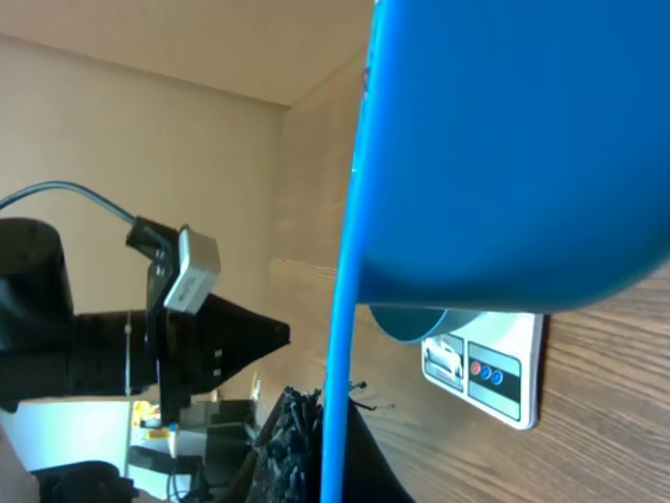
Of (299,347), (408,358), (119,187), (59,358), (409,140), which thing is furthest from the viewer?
(119,187)

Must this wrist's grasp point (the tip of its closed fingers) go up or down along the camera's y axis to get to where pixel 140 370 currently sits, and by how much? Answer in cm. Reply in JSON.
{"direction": "down", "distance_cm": 4.8}

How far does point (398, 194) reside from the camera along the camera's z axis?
2.94 inches

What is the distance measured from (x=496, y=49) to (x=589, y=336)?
0.341 meters

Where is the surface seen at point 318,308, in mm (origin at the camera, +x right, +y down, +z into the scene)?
(-30, 105, 846)

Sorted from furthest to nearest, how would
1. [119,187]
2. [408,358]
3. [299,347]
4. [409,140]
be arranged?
[119,187]
[299,347]
[408,358]
[409,140]

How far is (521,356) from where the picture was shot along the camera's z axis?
384 mm

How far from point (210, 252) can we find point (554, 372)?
293 millimetres

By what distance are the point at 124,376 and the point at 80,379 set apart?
0.091 feet

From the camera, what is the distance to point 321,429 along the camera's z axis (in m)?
0.075

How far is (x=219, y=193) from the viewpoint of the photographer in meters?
1.126

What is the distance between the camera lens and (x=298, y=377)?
3.000 feet

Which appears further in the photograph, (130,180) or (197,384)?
(130,180)

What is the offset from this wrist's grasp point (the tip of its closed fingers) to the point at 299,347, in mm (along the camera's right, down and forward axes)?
(-71, 160, 826)

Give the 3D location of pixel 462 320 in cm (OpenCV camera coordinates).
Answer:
(10.6, 5.8, 38.0)

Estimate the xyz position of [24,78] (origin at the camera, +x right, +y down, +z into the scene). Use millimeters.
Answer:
(-656, -364, 933)

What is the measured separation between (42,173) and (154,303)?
2.799ft

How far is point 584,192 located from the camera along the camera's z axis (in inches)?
2.98

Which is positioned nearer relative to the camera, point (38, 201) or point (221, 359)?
point (221, 359)

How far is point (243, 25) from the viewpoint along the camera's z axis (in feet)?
2.456

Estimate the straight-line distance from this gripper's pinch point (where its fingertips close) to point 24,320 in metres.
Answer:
0.252

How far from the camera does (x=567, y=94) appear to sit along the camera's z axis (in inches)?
2.86

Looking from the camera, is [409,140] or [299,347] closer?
[409,140]

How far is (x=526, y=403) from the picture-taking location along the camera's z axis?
37.9 cm

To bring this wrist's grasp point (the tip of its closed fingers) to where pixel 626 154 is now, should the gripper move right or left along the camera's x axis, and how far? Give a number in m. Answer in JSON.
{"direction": "right", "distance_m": 0.050}

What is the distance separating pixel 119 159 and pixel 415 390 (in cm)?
84.2

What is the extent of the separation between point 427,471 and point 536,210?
1.690 ft
